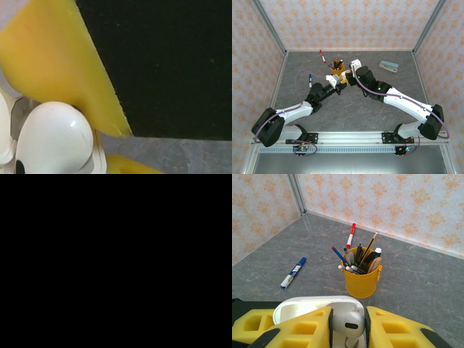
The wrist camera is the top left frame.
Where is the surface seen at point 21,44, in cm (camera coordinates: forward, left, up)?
(7.1, 2.0, 0.9)

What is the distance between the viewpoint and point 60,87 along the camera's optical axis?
0.070 meters

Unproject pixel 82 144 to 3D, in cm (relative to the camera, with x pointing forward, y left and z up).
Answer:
(6.5, 0.7, -1.1)

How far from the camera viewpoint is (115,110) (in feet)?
0.215

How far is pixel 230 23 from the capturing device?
0.055 m

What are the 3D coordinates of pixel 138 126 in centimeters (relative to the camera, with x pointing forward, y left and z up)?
(6.7, -0.4, -0.7)

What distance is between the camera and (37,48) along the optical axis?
0.223ft

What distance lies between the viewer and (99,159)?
0.226ft

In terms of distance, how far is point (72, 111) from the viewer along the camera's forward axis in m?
0.067

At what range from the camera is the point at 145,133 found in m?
0.067

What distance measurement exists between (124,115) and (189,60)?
0.053ft

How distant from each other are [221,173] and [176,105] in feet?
1.498

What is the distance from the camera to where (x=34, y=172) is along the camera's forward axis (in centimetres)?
6.2

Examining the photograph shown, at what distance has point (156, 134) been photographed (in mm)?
67

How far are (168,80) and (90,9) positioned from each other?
0.018 m

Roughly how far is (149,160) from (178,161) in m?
0.041

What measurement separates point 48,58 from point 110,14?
0.058ft
